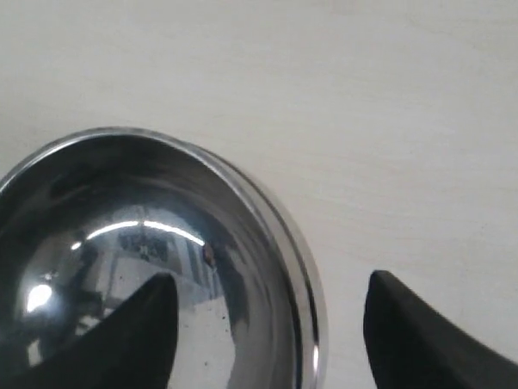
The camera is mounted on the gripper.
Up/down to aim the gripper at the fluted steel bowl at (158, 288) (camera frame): up
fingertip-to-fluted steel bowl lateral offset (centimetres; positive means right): -2.7
